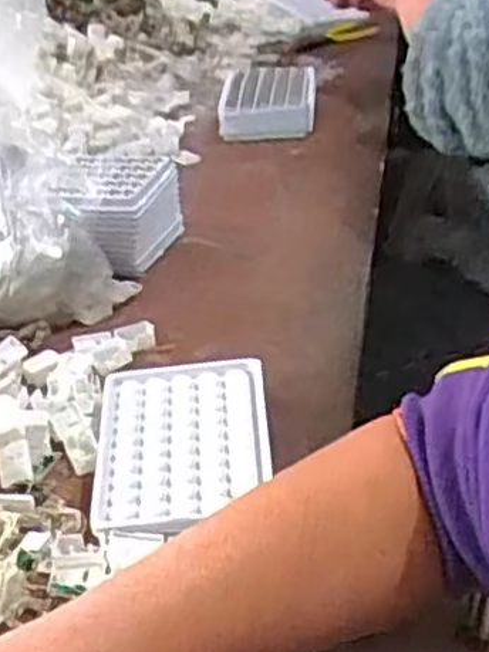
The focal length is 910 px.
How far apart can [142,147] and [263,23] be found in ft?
1.37

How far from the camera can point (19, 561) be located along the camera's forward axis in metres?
0.42

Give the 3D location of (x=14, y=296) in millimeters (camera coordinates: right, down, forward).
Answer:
(-162, -21, 637)

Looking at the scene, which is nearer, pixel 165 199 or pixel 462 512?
pixel 462 512

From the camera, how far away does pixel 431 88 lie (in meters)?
0.91

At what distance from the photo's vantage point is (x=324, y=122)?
102.8cm

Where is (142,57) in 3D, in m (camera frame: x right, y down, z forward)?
(-0.124, -0.315, 1.138)

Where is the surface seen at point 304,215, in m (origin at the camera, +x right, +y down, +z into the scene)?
(0.051, -0.094, 0.828)

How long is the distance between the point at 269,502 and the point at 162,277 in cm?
39.2

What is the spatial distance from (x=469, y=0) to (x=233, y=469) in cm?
55.6

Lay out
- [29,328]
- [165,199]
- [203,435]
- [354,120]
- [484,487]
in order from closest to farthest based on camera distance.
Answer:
[484,487], [203,435], [29,328], [165,199], [354,120]

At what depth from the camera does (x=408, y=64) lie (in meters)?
0.94

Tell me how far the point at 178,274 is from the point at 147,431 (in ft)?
0.74

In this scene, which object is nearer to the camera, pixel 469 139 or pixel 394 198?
pixel 469 139

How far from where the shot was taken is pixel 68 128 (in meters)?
0.98

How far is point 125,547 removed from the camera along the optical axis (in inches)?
17.39

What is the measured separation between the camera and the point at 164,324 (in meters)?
0.65

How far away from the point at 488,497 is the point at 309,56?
0.97 m

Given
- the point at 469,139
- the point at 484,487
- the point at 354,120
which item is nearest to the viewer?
the point at 484,487

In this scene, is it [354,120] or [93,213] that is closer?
[93,213]

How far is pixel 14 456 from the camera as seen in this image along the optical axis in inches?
20.16

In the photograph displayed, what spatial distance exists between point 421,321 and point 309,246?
26.2 cm

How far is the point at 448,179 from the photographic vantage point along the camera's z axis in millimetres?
1033
